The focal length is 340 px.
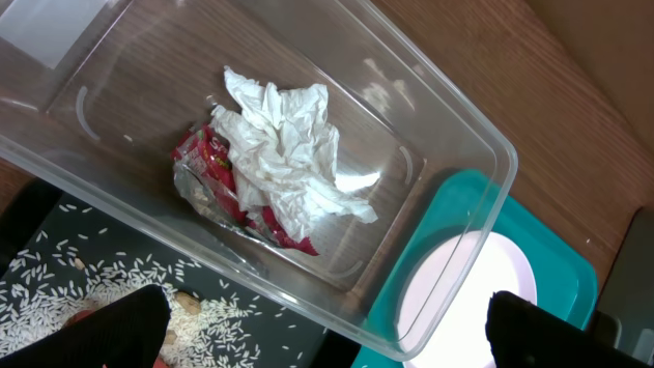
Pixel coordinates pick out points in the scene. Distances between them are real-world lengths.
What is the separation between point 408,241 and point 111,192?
26.6 cm

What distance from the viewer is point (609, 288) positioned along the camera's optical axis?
46.8 cm

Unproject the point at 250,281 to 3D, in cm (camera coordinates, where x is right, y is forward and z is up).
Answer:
(-4.5, 19.9, -5.8)

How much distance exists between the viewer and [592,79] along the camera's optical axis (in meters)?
0.452

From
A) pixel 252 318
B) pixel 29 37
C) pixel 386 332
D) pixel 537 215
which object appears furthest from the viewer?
pixel 537 215

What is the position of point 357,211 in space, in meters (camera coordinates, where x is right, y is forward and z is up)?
(0.024, 0.271, -0.023)

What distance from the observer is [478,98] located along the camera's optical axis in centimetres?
38.2

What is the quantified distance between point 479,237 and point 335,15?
200 millimetres

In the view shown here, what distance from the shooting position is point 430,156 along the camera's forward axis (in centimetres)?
35.5

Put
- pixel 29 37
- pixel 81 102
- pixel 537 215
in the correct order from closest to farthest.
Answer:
1. pixel 29 37
2. pixel 81 102
3. pixel 537 215

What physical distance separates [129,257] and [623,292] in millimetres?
599

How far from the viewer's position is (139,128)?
0.259 m

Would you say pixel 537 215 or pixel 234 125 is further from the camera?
pixel 537 215

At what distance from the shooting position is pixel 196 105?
0.272 m

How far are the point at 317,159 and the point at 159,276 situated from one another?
15.8cm

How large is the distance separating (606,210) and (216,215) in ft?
1.757

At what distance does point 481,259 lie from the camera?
38.2 centimetres

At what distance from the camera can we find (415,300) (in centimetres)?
33.4

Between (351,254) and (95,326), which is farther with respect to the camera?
(351,254)

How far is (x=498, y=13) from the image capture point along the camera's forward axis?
38.6 cm

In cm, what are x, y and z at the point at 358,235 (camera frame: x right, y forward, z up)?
(3.1, 33.4, -5.1)

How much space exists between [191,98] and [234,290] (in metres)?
0.164

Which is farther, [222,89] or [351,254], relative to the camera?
[351,254]
